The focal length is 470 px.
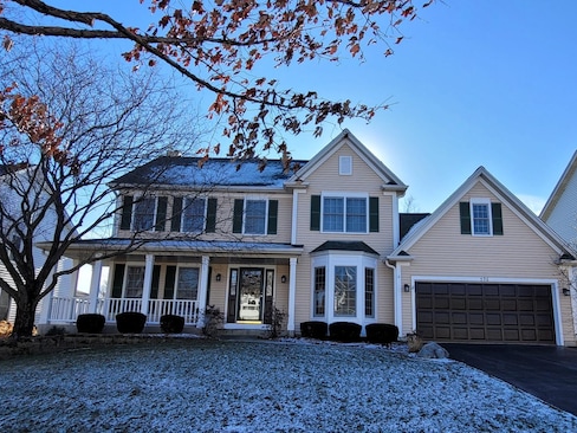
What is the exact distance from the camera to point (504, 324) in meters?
15.1

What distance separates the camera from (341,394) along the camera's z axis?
22.7ft

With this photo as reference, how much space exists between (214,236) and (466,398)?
11.1 metres

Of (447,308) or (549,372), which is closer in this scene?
(549,372)

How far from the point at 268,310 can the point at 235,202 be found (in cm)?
408

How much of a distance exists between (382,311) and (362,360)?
596cm

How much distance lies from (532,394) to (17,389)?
8.16 metres

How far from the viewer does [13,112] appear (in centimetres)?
535

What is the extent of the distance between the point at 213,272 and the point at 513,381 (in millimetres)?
10516

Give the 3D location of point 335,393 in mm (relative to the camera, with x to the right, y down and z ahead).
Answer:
(695, 2642, 6969)

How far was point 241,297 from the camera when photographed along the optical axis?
16445 mm

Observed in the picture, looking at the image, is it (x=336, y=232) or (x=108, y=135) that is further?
(x=336, y=232)

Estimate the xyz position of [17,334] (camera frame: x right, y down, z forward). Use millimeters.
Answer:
(-6560, 2842, 11141)

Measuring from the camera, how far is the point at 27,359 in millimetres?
10433

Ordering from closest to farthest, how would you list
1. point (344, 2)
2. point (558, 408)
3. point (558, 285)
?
1. point (344, 2)
2. point (558, 408)
3. point (558, 285)

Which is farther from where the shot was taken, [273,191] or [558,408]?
[273,191]

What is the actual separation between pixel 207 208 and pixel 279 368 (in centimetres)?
913

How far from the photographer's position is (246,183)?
16.9 metres

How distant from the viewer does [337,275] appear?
49.9 feet

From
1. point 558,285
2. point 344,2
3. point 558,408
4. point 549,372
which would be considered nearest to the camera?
point 344,2

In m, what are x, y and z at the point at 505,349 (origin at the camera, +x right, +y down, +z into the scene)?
(6.17, 3.78, 13.34)

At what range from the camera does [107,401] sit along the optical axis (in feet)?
21.1

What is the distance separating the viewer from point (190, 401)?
6.43 m
